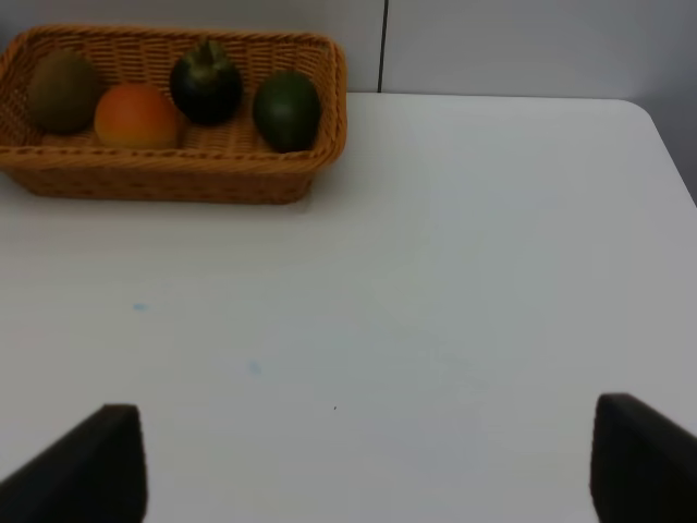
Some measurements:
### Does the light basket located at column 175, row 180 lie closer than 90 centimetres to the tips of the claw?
Yes

